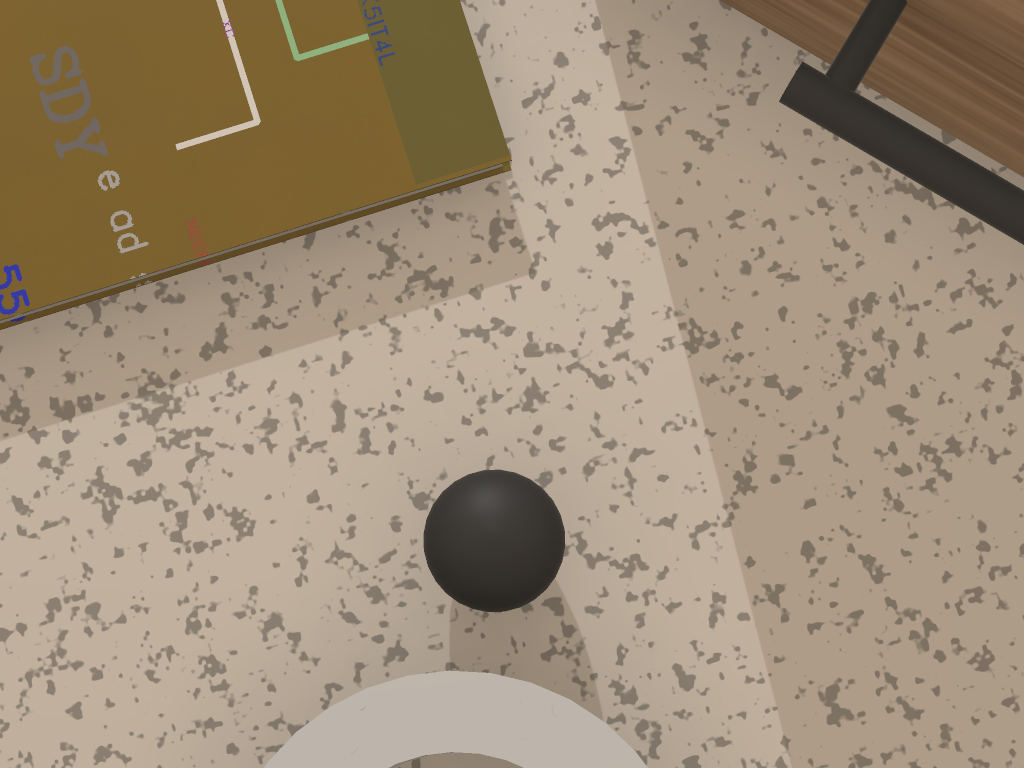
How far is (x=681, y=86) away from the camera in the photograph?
2.469ft

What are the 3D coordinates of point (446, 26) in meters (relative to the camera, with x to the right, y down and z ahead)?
(-0.017, -0.093, 0.741)

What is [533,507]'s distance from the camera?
707 mm

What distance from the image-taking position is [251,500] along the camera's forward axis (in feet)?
2.42

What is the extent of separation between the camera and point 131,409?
74.1 centimetres

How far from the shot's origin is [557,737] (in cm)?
68.3

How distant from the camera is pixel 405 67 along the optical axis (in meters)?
0.74

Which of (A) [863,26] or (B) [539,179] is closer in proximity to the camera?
(A) [863,26]

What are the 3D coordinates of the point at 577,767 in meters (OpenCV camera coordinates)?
(0.016, 0.092, 0.682)

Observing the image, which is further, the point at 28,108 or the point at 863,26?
the point at 28,108

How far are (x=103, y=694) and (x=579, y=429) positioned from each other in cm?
14.0

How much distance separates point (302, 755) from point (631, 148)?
18.4 centimetres

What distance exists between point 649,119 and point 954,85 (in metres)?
0.09

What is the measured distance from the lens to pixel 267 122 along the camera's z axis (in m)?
0.74

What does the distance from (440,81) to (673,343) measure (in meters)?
0.09

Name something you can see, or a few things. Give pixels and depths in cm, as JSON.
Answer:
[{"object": "ball", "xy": [494, 540], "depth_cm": 70.1}]

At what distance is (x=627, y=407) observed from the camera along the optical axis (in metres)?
0.74
